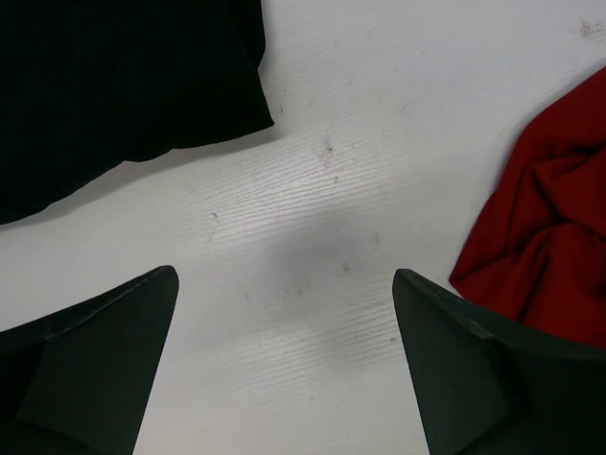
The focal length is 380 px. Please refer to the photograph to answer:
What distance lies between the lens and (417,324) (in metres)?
0.120

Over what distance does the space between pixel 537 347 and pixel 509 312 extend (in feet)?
0.647

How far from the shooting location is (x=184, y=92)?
0.694 feet

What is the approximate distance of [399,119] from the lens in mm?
262

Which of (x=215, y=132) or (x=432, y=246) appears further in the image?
(x=432, y=246)

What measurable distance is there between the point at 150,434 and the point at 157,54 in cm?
27.0

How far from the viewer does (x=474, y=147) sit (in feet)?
0.853

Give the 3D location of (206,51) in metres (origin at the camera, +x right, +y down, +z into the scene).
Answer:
(-0.054, -0.098, 0.208)

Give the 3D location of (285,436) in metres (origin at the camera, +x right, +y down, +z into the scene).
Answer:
(-0.013, 0.157, 0.277)

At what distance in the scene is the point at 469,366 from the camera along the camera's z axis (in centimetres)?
8.4

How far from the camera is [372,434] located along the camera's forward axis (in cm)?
27.4

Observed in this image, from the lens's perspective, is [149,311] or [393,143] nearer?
[149,311]

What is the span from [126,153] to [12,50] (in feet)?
0.268

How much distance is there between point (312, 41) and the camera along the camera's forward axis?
0.262 m

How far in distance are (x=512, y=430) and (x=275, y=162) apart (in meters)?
0.224

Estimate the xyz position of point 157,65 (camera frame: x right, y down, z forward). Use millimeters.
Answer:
(-81, -90, 207)

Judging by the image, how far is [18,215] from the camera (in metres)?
0.245

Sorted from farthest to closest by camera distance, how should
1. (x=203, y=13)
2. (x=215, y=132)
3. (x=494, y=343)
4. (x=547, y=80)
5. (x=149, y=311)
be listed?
(x=547, y=80) → (x=215, y=132) → (x=203, y=13) → (x=149, y=311) → (x=494, y=343)

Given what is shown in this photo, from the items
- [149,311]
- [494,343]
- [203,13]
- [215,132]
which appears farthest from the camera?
[215,132]

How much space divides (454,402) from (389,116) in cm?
20.9

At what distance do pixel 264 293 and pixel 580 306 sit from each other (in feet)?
0.672

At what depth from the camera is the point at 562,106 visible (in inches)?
9.49

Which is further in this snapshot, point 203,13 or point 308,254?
point 308,254
